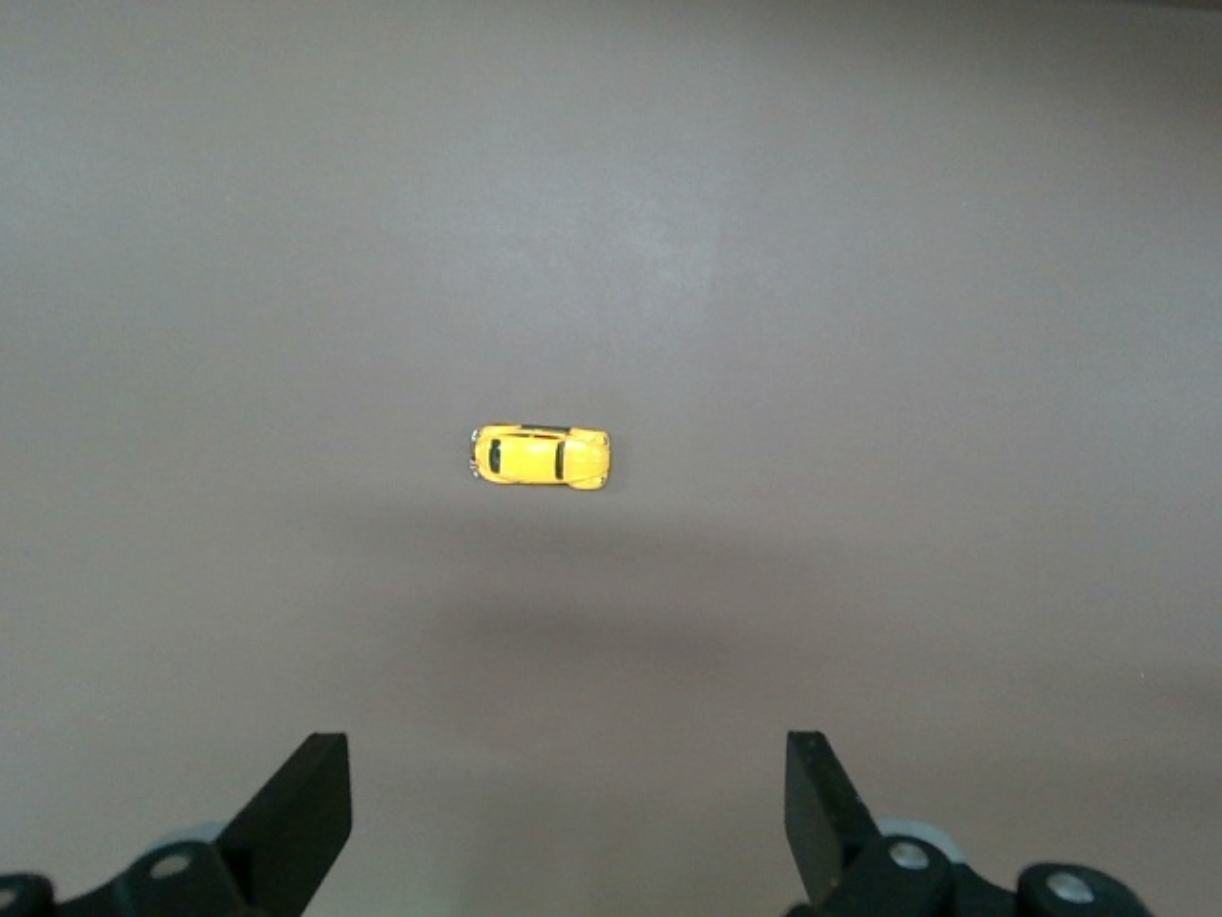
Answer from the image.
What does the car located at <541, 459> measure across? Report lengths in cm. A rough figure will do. About 4 cm.
